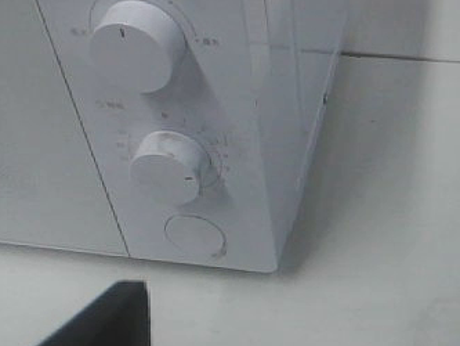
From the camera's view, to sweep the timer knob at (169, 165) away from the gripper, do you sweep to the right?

No.

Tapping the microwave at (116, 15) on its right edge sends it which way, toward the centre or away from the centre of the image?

Away from the centre.

